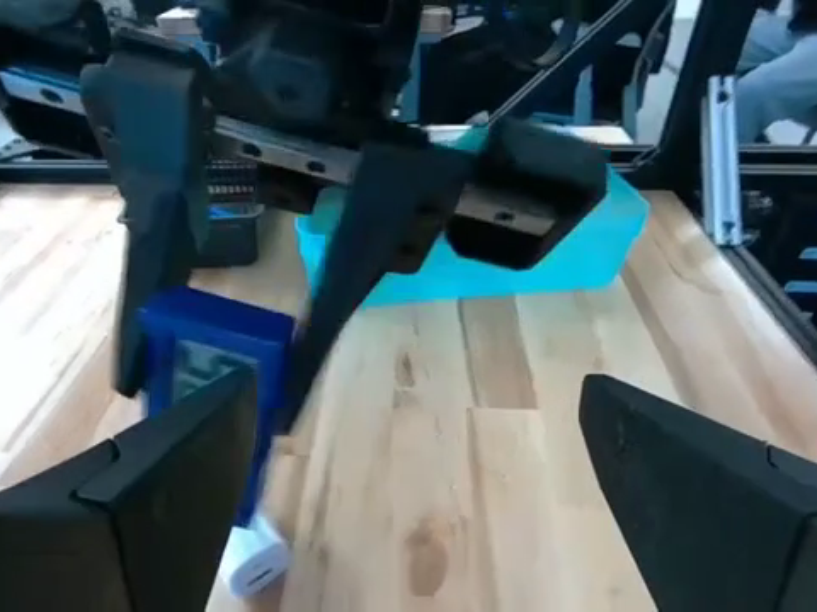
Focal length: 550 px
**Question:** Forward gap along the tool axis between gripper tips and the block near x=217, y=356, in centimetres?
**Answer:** Approximately 2.3 cm.

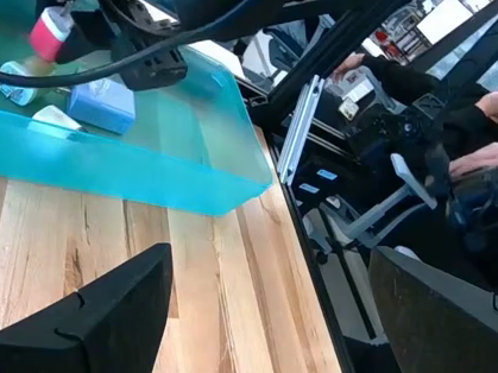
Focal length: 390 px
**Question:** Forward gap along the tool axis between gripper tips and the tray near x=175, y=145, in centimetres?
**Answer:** Approximately 32.3 cm.

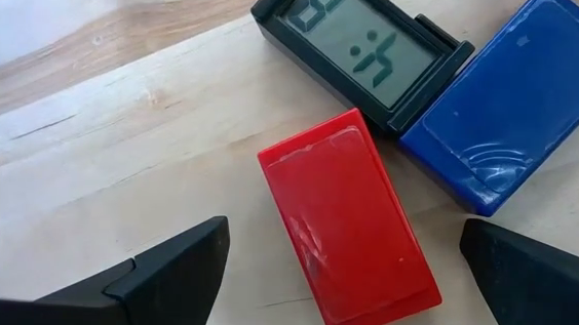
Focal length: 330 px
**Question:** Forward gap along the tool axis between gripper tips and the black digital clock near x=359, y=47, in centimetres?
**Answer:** Approximately 1.1 cm.

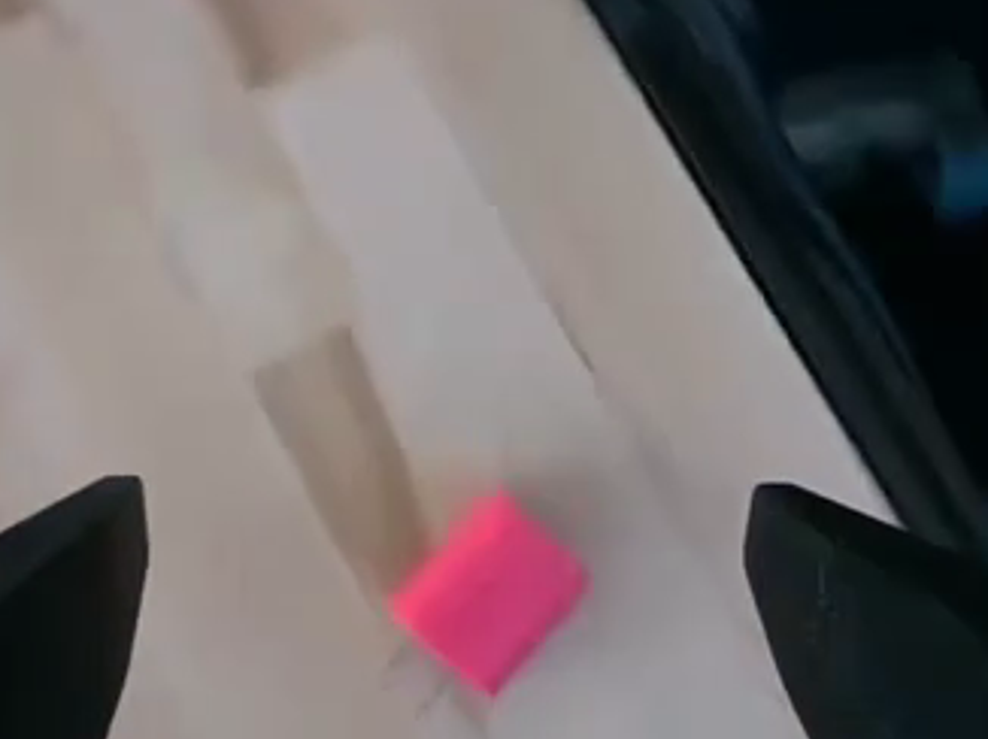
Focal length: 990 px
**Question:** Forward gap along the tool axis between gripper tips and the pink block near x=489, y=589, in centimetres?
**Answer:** Approximately 10.7 cm.

